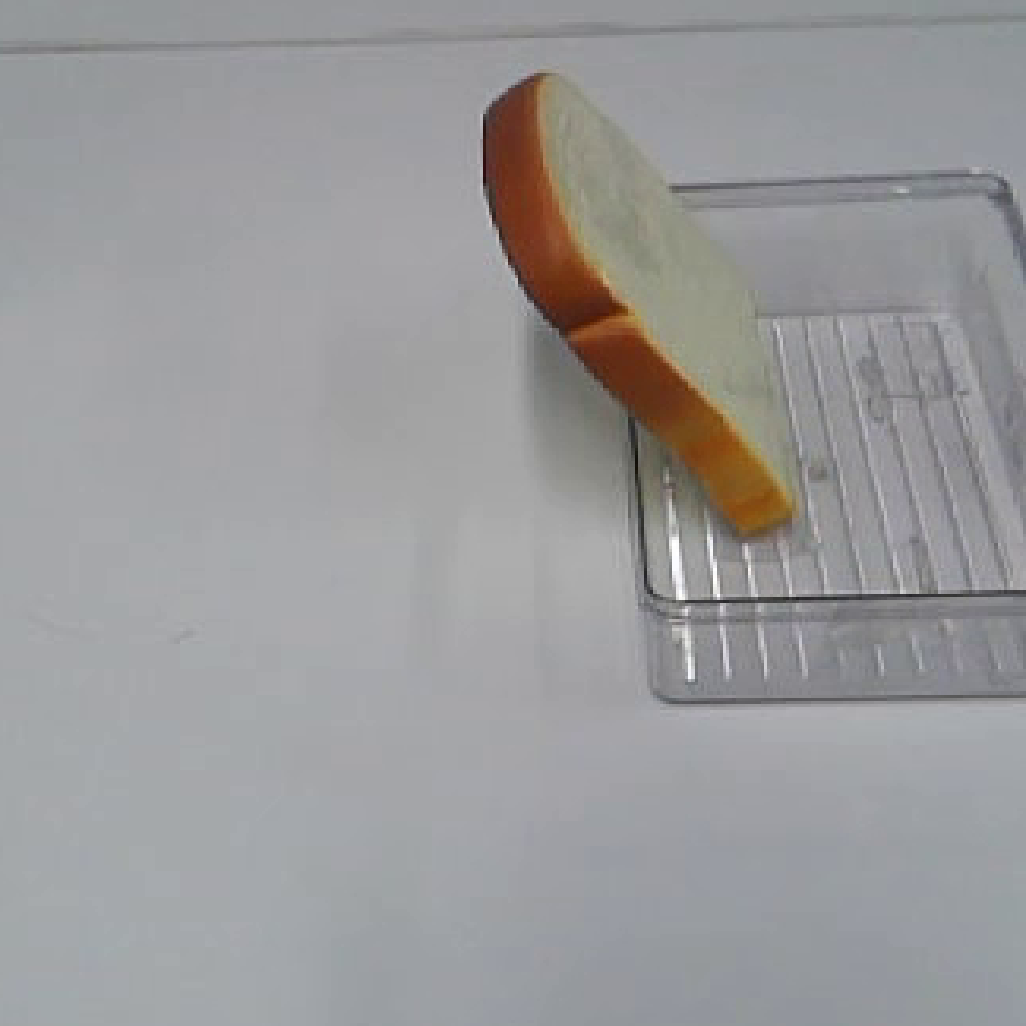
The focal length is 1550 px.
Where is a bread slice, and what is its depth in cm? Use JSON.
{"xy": [655, 304], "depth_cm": 44.8}
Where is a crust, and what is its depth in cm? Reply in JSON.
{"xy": [563, 279], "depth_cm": 42.0}
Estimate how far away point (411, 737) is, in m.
0.452
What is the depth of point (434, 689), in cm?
46.2
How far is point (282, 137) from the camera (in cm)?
65.1
